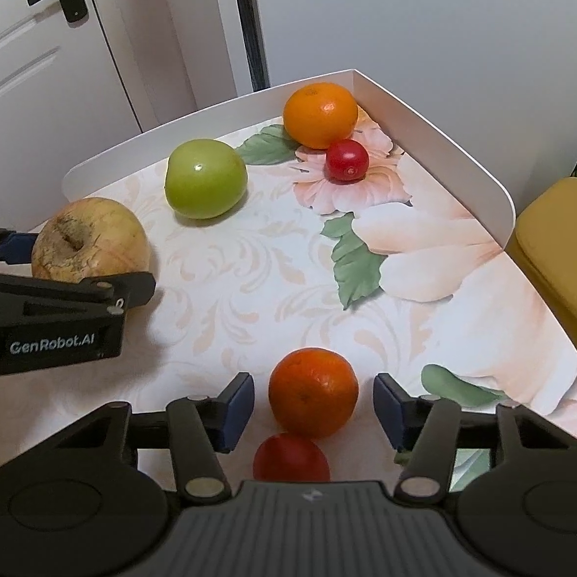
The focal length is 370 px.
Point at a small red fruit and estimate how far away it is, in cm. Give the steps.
Position in the image: (345, 157)
Edge pixels: (325, 160), (369, 160)
Apparent span = 369 - 325 = 44 px
Real span: about 2.9 cm
Depth = focal length * real span / apparent span = 370 * 2.9 / 44 = 24.4 cm
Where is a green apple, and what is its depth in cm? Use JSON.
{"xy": [206, 179], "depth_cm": 20.8}
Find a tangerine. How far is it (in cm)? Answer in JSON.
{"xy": [320, 114], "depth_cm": 24.4}
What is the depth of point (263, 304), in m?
0.200
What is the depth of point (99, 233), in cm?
16.5
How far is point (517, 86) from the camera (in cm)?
48.2
